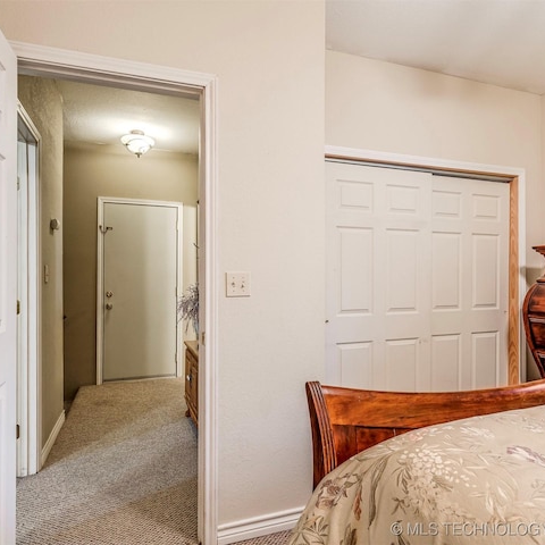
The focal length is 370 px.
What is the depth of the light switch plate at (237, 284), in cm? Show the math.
Edges: (237, 271), (237, 297)
Physical size ~ 11.5 cm
Size in the image = 297 - 271 = 26 px
Distance = focal length * physical size / size in the image = 370 * 11.5 / 26 = 163.7 cm
